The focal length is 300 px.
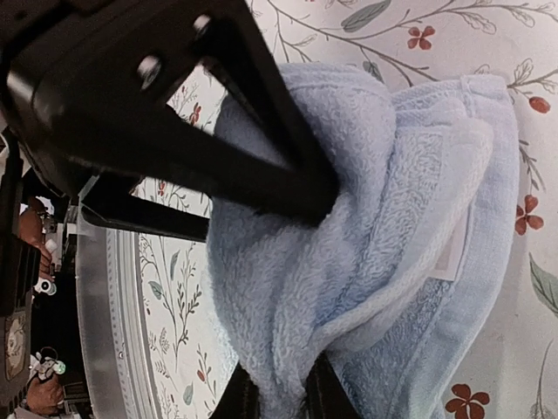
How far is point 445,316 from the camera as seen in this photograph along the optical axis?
0.274 feet

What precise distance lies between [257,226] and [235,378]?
44 millimetres

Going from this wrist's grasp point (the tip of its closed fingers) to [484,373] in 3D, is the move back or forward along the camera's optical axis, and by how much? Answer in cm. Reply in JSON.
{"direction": "back", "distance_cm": 2.0}

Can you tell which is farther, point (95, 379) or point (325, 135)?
point (95, 379)

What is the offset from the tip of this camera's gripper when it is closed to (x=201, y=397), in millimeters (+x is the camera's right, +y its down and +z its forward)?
(-60, 88, 91)

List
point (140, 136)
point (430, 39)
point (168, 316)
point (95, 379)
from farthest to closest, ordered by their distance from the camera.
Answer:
point (95, 379), point (168, 316), point (430, 39), point (140, 136)

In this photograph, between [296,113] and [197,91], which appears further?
[197,91]

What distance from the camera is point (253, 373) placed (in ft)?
0.239

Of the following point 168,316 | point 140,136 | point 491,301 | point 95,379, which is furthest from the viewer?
point 95,379

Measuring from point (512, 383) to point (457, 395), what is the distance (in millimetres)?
21

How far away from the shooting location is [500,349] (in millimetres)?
72

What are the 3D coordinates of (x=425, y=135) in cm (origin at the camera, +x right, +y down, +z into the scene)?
(5.1, -2.5, 9.4)

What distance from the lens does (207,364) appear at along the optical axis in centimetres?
18.1

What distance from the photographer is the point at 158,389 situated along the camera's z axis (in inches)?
9.36

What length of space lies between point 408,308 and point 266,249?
5.2cm

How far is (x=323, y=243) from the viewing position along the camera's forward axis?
83 mm

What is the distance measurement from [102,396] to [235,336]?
1.939ft

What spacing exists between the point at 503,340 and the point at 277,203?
0.284 ft

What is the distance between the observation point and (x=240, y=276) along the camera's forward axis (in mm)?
81

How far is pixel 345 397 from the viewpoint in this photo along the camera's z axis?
62 millimetres

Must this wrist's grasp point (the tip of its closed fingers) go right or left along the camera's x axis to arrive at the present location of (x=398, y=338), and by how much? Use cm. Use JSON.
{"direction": "right", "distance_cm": 3.9}

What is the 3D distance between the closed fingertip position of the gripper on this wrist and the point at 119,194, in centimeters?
9.4

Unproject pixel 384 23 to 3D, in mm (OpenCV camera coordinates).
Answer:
(49, -87, 117)

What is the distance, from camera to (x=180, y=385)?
206 millimetres

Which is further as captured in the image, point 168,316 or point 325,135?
point 168,316

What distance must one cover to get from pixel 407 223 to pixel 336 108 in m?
0.041

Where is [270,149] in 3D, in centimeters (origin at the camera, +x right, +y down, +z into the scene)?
(-0.3, -1.6, 8.4)
